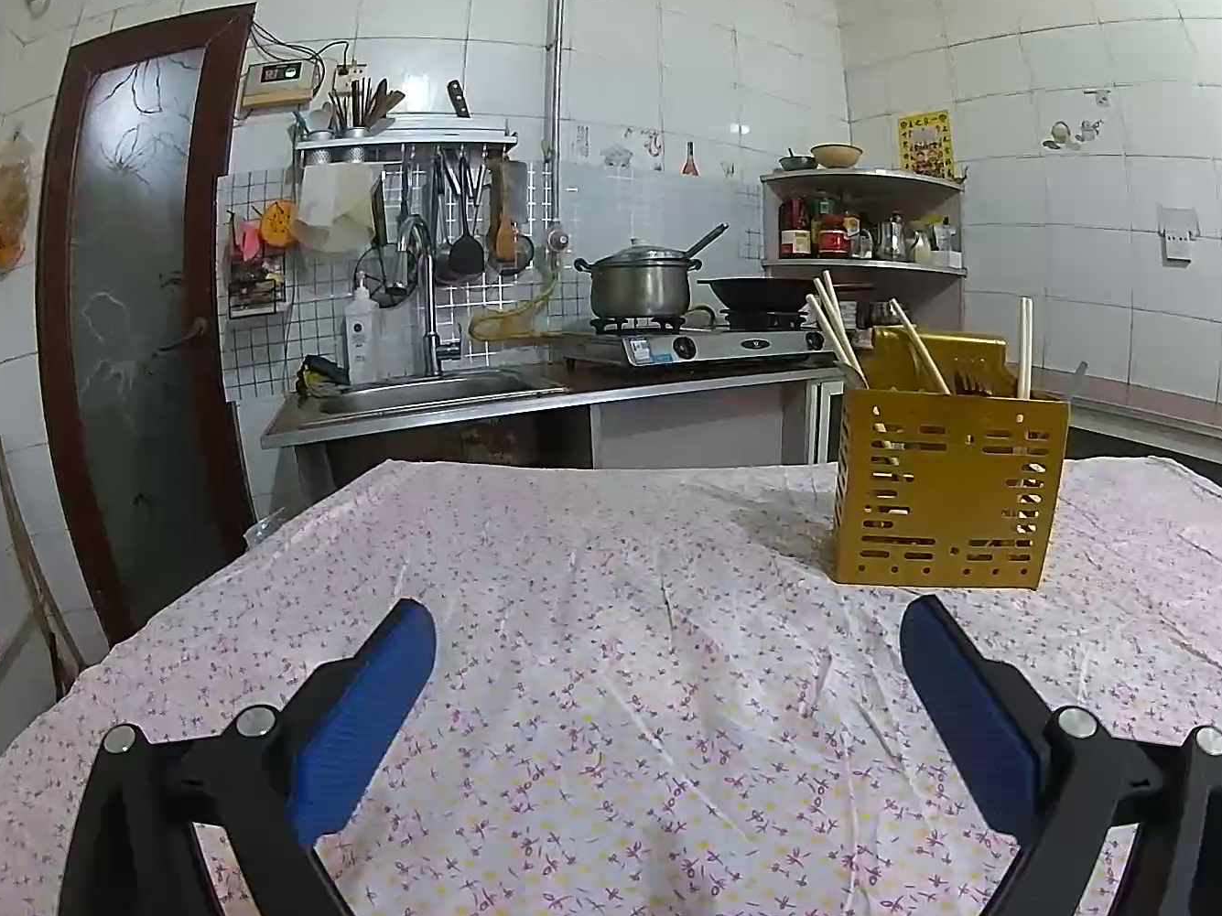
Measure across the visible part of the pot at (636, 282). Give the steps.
Actual size ≈ 17.4 cm
Opposite edges: (650, 245), (664, 315)
Size in the image = √((664 - 650)² + (315 - 245)²) = 71 px
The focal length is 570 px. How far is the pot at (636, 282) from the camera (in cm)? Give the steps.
Distance = focal length · actual size / size in the image = 570 · 17.4 / 71 = 139.7 cm
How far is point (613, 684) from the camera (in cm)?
26.1
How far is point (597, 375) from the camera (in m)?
1.285
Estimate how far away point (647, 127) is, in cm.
163.3
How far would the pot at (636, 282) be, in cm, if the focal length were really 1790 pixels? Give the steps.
Distance = focal length · actual size / size in the image = 1790 · 17.4 / 71 = 438.7 cm
